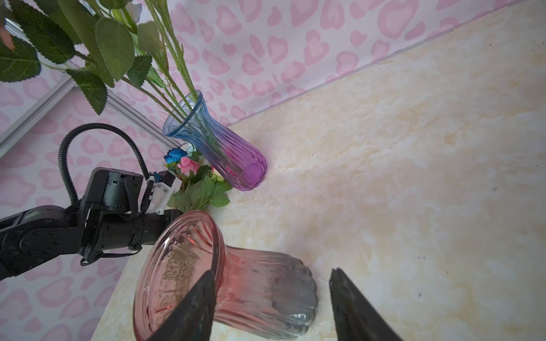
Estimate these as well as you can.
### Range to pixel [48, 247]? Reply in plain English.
The depth is 25.0 cm.

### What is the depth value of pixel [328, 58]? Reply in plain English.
Approximately 49.6 cm.

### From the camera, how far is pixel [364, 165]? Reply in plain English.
It's 34.3 cm away.

